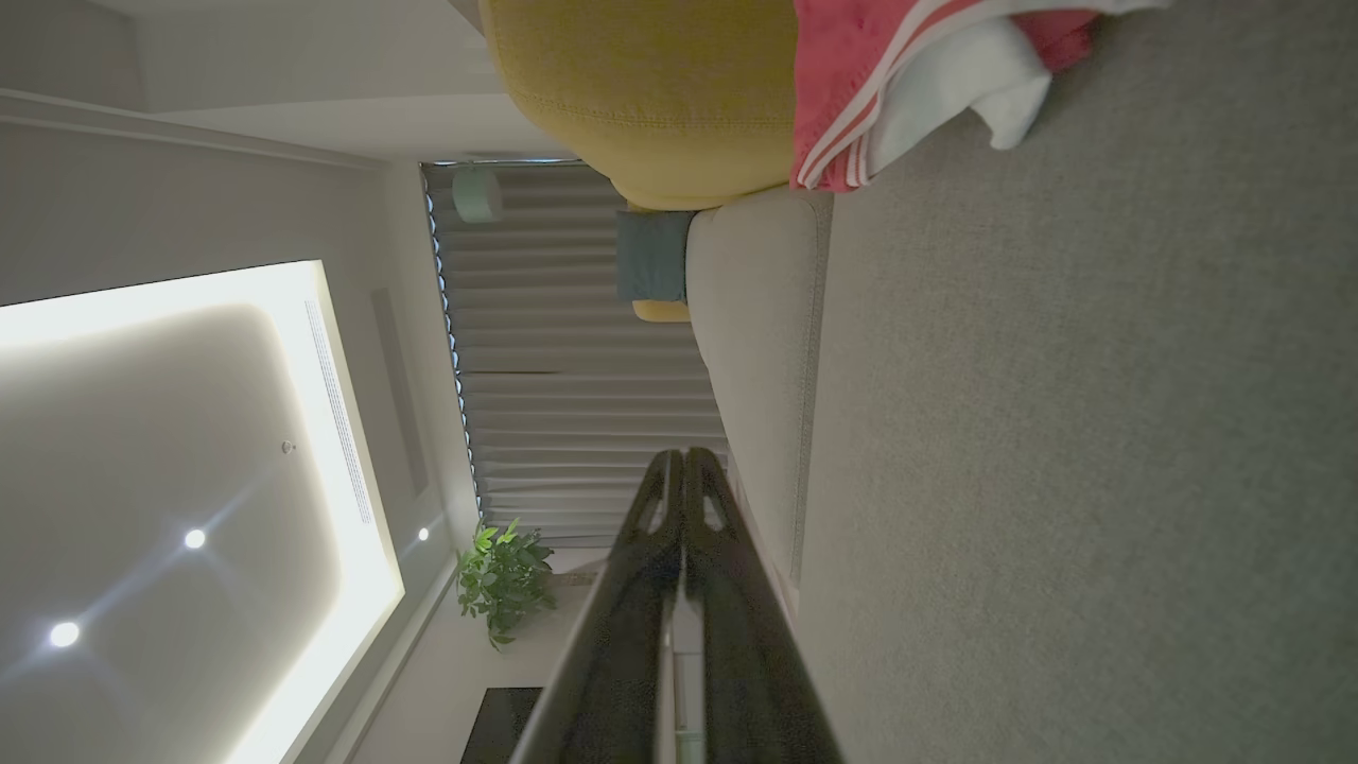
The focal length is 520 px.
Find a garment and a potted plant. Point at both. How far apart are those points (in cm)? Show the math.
Garment: at (865, 38), depth ≈ 17.5 cm
Potted plant: at (502, 574), depth ≈ 363.7 cm
Gap in the image plane ≈ 175.8 cm
Depth gap = 363.7 - 17.5 = 346.2 cm
Straight-line distance = sqrt(gap in the image plane^2 + depth gap^2) = sqrt(175.8^2 + 346.2^2) = 388.3 cm
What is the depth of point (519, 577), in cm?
372.9
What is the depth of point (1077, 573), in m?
0.150
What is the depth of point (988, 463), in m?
0.187
